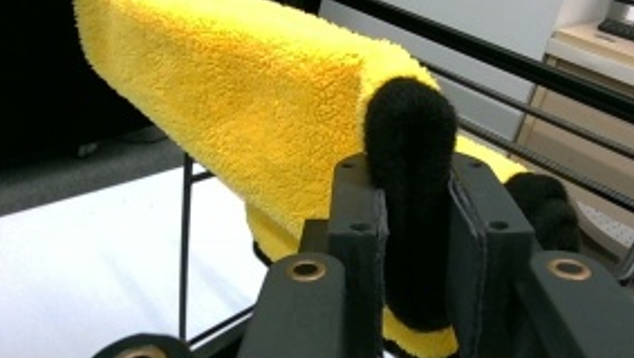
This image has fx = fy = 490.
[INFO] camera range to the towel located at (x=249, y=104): 12.9 cm
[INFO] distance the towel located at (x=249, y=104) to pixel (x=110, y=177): 170.0 cm
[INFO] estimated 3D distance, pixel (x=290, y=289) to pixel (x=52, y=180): 177.9 cm
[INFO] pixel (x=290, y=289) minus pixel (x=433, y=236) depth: -2.6 cm
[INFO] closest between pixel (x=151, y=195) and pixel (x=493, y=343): Pixel (x=493, y=343)
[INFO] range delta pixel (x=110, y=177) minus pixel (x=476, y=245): 162.1 cm
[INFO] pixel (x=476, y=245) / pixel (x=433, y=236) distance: 1.7 cm
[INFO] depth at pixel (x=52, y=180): 163.6 cm
